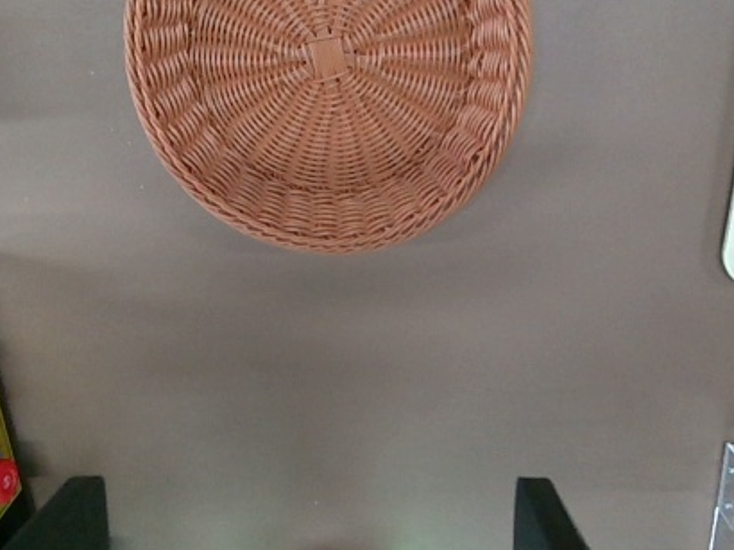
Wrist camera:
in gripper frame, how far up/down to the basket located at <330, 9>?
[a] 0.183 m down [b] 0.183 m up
b
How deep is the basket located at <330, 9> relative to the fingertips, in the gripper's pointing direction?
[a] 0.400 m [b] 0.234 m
a
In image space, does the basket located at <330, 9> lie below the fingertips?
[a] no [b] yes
a
